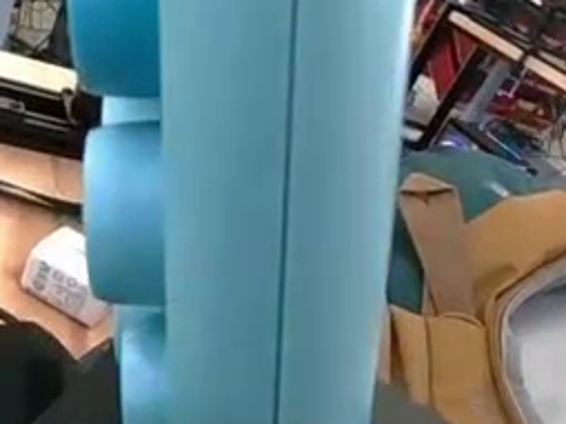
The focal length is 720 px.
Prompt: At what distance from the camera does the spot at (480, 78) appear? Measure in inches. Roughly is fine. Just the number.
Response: 150

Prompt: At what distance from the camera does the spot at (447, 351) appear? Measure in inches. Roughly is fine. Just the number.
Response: 13

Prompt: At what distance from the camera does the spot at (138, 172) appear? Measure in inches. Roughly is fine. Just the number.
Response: 3

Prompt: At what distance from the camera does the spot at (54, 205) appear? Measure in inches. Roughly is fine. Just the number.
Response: 17

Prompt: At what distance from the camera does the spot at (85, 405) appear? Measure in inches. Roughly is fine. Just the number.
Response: 3

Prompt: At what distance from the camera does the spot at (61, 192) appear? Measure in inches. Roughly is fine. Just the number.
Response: 18

